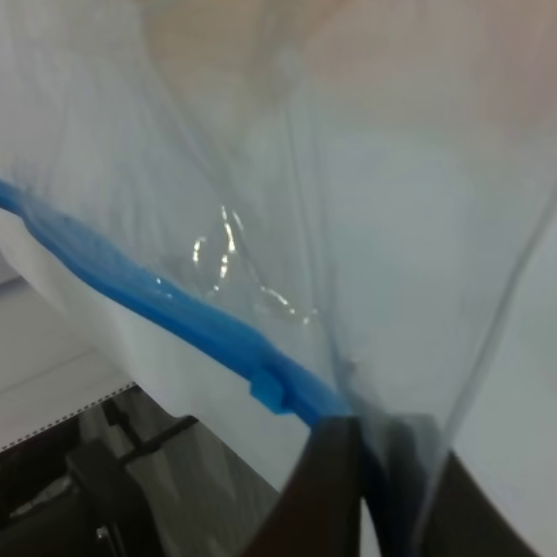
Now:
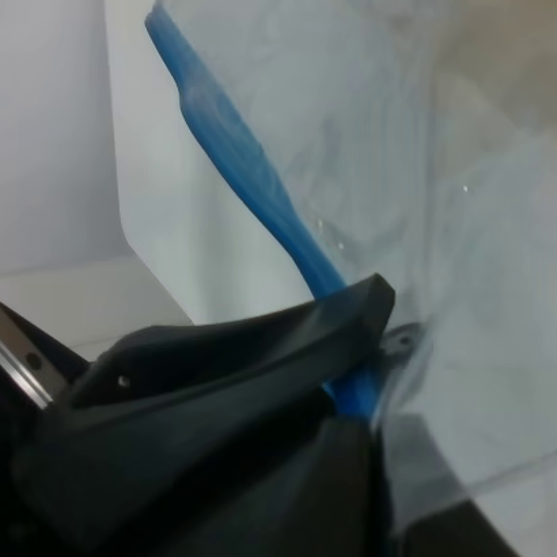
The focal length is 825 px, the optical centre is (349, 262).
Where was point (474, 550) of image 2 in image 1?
on the gripper
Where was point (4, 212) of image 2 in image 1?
out of view
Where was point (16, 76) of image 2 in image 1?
out of view
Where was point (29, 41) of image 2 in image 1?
out of view
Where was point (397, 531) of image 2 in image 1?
on the gripper
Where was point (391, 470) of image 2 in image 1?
on the gripper
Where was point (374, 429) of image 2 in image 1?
on the gripper
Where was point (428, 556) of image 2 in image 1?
on the gripper
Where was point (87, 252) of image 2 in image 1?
out of view
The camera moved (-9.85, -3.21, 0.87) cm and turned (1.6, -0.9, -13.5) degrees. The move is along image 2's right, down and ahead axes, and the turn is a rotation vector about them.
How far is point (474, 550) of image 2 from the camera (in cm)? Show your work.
Same point in image 1: it moves with the camera, so can't triangulate
Depth by eye: about 8.3 cm
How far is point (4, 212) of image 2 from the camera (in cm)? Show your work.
Same point in image 1: out of view, so can't triangulate
Depth by eye: about 83.0 cm
